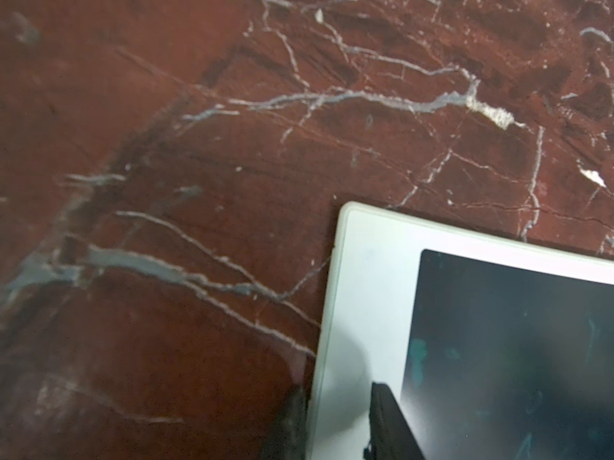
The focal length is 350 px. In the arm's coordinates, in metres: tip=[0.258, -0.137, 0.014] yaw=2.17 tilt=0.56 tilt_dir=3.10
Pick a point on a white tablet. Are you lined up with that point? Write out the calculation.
White tablet: at (590, 382)
Where the gripper would land: (334, 394)
Gap right in the image ~ 0.101 m
Gap up in the image ~ -0.013 m (as if seen from straight overhead; perspective puts the point's pixel above the landing spot)
Image right, in the arm's axes = (cos(yaw), sin(yaw)) = (cos(2.17), sin(2.17)) = (-0.564, 0.826)
Image up, in the arm's axes = (-sin(yaw), cos(yaw)) = (-0.826, -0.564)
Move = gap right * image right + gap up * image up = 0.101 * (-0.564, 0.826) + (-0.013) * (-0.826, -0.564) = (-0.046, 0.091) m
Target = tip + move = (0.258, -0.137) + (-0.046, 0.091) = (0.212, -0.046) m
Distance to move = sqrt((-0.046)**2 + 0.091**2) = 0.102 m
Lined up (within 0.02 m)? 0.102 >= 0.02, so no
